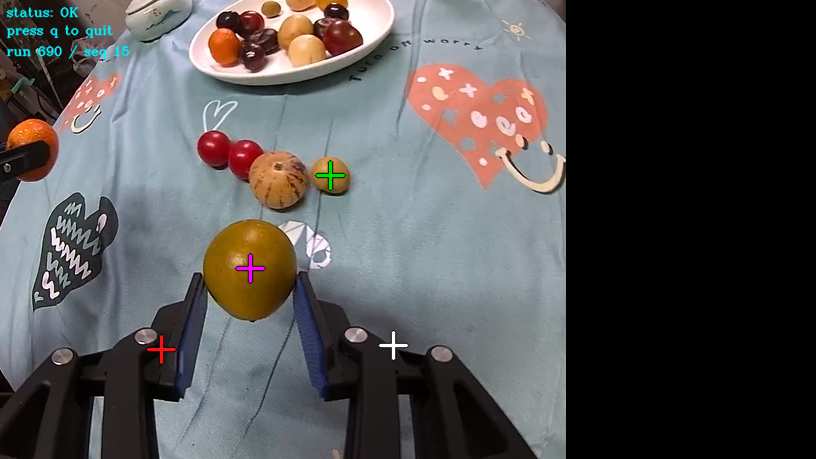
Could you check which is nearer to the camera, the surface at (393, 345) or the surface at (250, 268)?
surface at (250, 268)
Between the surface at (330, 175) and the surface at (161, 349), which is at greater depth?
surface at (330, 175)
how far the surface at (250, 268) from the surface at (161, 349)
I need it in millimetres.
43
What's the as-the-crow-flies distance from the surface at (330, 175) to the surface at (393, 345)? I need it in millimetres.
119
